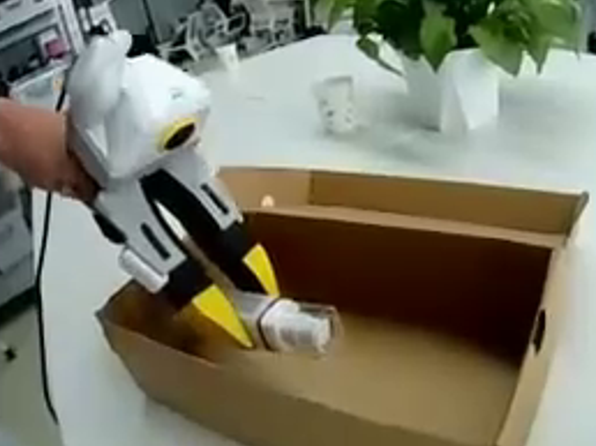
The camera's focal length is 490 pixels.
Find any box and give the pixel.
(377, 340)
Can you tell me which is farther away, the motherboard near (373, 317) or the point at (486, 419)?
I can't tell, because I don't see any motherboard.
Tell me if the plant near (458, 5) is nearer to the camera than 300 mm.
No.
